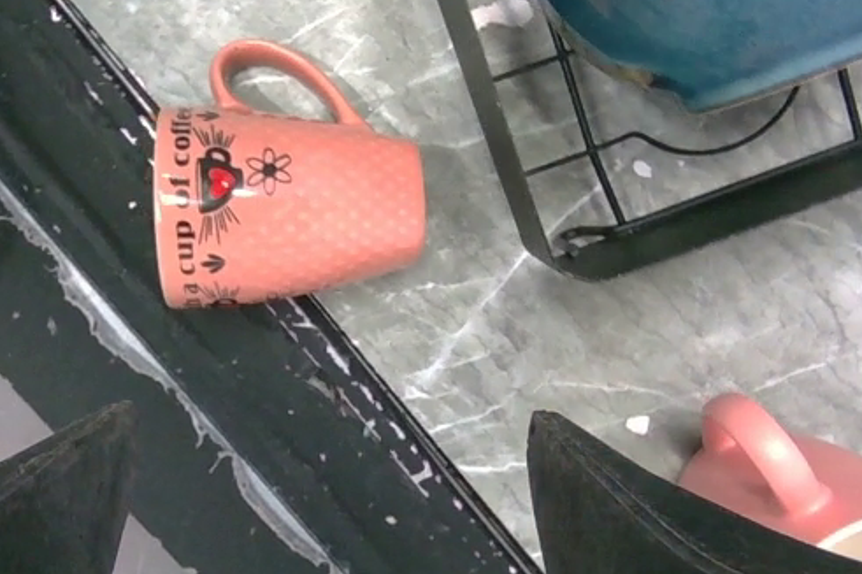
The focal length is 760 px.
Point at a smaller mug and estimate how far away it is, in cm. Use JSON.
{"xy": [290, 195], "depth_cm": 24.3}
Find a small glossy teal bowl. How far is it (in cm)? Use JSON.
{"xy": [718, 2], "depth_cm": 18.3}
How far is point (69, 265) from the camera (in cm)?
30.9
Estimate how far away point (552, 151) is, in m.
0.299
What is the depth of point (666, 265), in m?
0.309
